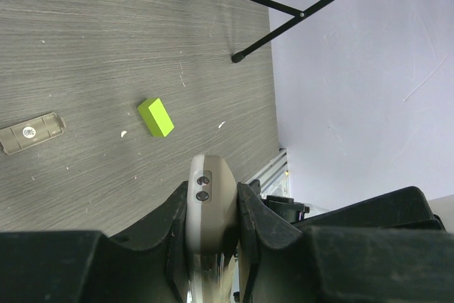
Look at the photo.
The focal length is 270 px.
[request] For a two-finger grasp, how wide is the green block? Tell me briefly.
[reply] Best guess: 0.032 meters.
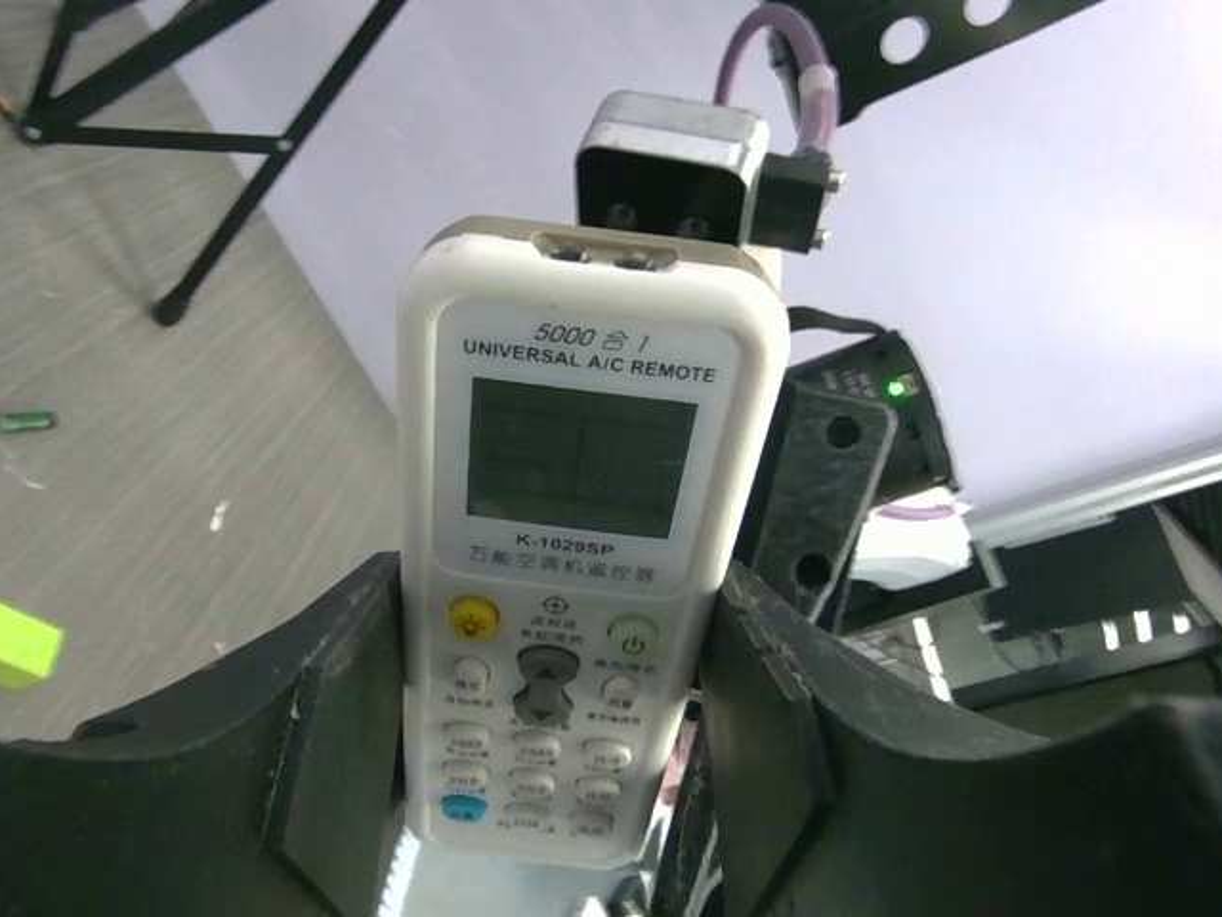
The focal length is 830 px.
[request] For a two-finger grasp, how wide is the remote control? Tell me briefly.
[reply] Best guess: 0.047 meters.
